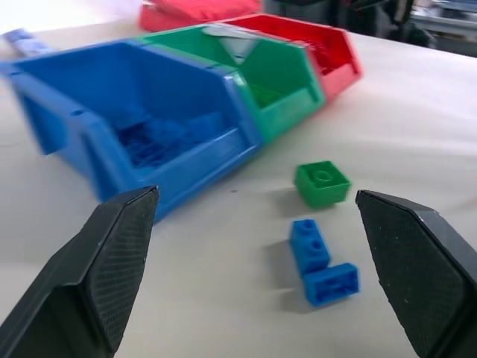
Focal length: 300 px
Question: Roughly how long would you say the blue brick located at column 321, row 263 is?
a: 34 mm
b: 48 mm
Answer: a

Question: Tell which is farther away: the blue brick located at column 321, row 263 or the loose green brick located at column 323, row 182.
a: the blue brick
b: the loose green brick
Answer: b

